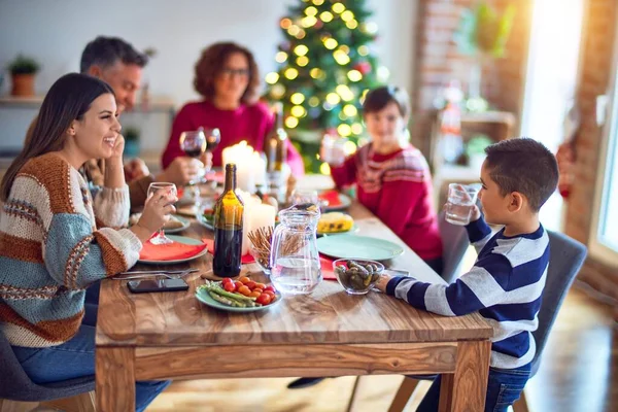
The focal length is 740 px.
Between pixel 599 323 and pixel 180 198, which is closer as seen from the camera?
pixel 180 198

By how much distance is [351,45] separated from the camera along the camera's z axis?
16.3 feet

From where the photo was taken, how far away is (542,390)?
298cm

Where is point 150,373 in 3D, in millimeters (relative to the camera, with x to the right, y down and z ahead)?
(-317, 336, 1482)

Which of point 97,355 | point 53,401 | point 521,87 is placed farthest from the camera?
point 521,87

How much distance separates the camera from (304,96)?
496 cm

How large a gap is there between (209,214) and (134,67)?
810 mm

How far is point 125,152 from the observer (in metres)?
5.15

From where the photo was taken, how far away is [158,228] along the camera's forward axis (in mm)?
1850

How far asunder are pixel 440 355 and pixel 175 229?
1014 millimetres

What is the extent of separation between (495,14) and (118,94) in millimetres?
3210

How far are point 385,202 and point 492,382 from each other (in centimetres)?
102

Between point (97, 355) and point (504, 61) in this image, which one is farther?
point (504, 61)

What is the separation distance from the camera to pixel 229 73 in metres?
3.48

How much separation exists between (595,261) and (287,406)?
2.26 meters

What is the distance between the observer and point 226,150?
2713mm

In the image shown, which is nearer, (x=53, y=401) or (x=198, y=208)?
(x=53, y=401)

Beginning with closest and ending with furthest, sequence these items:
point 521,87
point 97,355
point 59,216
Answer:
1. point 97,355
2. point 59,216
3. point 521,87

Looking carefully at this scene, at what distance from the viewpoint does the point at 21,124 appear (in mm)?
5199

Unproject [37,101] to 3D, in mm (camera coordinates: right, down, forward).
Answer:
(-1773, -683, 4824)

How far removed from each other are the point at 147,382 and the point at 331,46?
3489mm

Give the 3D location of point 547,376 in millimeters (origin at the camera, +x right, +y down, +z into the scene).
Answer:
(1006, 719, 3115)

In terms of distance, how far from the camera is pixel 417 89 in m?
5.57
